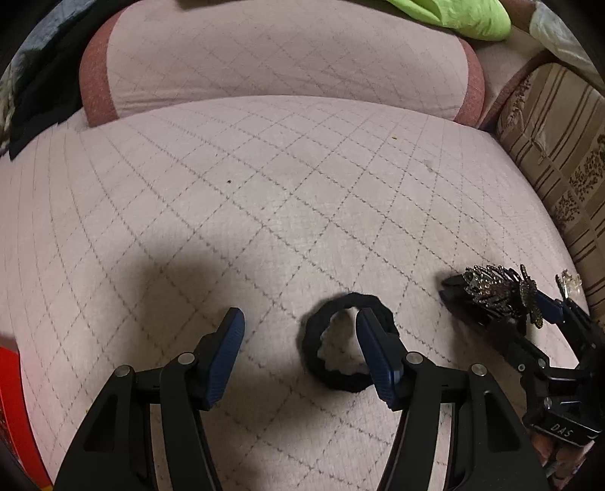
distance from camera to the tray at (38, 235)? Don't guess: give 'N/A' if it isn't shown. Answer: N/A
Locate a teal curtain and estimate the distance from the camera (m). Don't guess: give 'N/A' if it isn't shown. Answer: N/A
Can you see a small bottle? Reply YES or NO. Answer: NO
